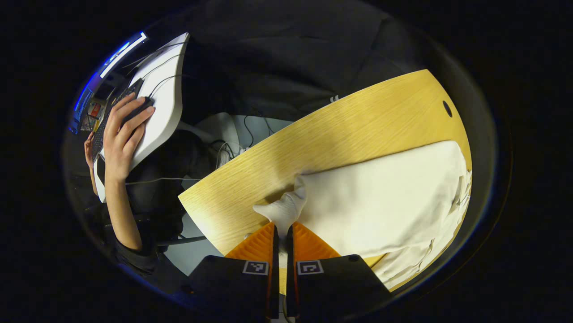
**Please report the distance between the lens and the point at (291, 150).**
15.3 centimetres.

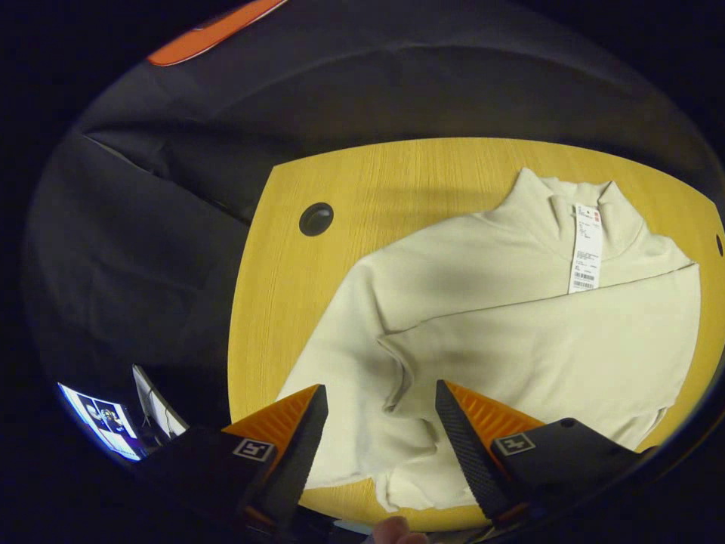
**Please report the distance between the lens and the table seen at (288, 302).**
30.7 centimetres.

